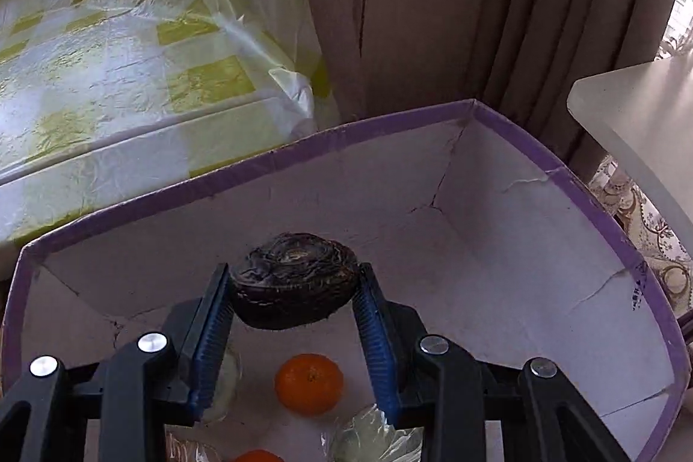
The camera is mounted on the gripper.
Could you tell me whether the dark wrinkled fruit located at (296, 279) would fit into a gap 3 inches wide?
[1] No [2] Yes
2
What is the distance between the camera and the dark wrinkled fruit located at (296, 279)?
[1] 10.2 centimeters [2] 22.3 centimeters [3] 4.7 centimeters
1
